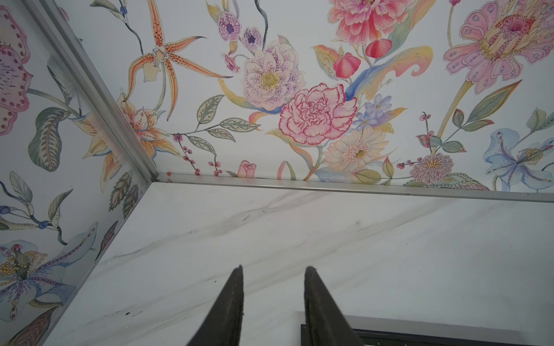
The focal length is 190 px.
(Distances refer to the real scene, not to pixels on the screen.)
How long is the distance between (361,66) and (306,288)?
0.366m

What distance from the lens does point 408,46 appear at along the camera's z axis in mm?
318

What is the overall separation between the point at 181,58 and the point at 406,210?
1.770 ft

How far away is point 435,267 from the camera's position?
1.132ft

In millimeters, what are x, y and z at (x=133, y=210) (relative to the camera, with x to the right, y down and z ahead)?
(-328, 93, 454)

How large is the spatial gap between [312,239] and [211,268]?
7.80 inches

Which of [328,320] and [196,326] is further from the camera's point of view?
[196,326]

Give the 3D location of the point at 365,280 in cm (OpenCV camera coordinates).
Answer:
(15.7, 18.2, 33.5)

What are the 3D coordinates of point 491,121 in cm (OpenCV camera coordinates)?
(43.2, -8.7, 38.6)

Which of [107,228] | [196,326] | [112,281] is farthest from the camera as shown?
[107,228]

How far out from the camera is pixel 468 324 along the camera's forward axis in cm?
29.0

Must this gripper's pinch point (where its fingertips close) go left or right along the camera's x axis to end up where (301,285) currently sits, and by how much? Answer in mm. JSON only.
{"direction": "right", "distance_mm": 47}

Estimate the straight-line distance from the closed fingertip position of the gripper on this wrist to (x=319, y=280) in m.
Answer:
0.024

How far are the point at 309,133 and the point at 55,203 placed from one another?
1.636 feet

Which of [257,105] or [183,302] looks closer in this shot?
[183,302]

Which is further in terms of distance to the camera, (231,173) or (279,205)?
(231,173)

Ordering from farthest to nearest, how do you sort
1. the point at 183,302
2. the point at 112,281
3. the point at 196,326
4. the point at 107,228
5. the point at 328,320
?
the point at 107,228 > the point at 112,281 > the point at 183,302 > the point at 196,326 > the point at 328,320

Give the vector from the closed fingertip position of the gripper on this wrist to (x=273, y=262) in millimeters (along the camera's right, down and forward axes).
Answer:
(0, 113, 268)

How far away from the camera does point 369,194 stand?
460mm

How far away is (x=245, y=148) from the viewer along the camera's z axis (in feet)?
1.565

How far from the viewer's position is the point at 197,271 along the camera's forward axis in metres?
0.355

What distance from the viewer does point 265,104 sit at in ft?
1.322

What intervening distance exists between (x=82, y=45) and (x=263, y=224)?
1.511ft

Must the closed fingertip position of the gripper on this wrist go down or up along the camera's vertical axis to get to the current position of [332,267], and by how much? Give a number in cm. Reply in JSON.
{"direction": "down", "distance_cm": 11.7}

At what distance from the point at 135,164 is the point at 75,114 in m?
0.157

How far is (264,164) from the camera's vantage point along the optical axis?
1.649ft

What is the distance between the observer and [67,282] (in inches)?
14.75
